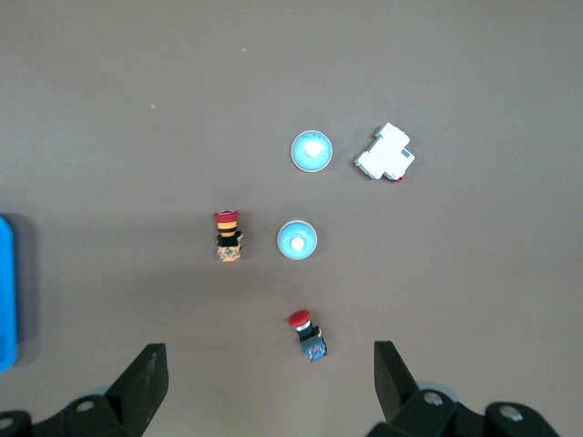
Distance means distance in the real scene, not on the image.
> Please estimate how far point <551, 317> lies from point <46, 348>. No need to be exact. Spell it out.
Eighty-seven centimetres.
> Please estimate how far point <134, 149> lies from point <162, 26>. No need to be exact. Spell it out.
Nineteen centimetres.
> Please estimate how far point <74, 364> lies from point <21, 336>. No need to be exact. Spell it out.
Ten centimetres.
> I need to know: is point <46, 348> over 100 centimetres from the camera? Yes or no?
No.
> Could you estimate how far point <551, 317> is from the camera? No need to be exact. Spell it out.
Sixty centimetres.
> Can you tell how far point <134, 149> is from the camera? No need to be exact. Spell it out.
Fifty-six centimetres.
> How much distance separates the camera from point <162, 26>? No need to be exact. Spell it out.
Fifty-three centimetres.
